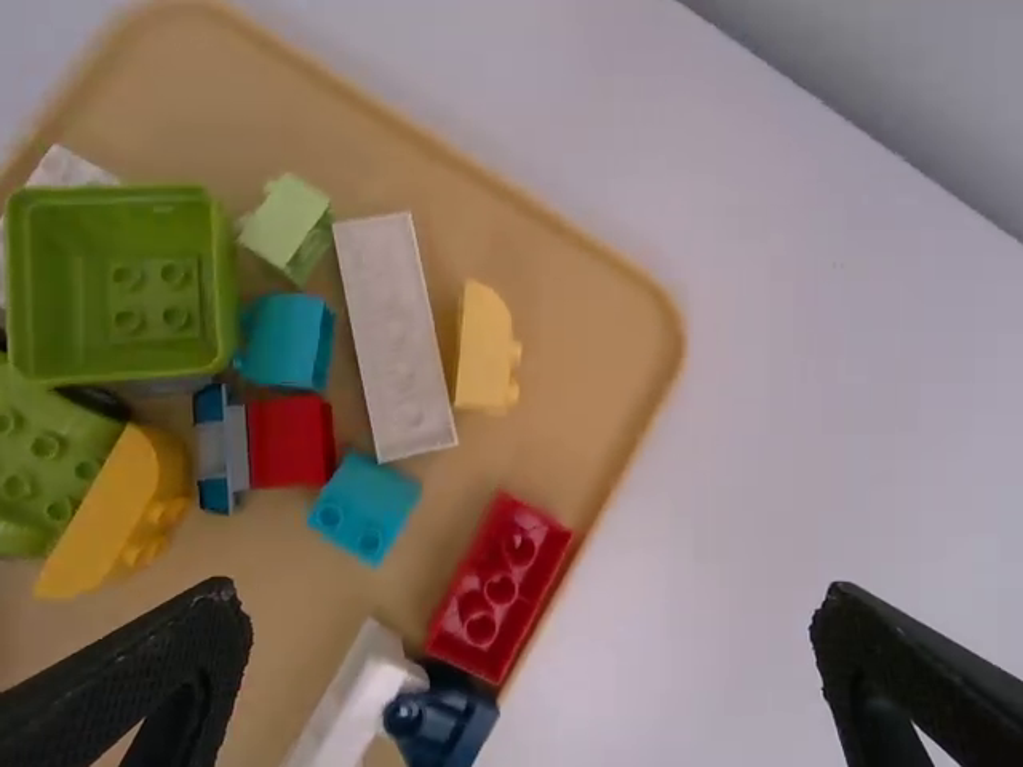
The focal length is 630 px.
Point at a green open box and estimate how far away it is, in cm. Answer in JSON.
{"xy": [154, 320], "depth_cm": 22.6}
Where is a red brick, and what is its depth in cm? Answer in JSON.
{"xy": [504, 590], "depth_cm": 23.7}
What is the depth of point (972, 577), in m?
0.30
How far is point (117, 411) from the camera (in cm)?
23.0
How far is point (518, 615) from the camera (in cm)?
23.9
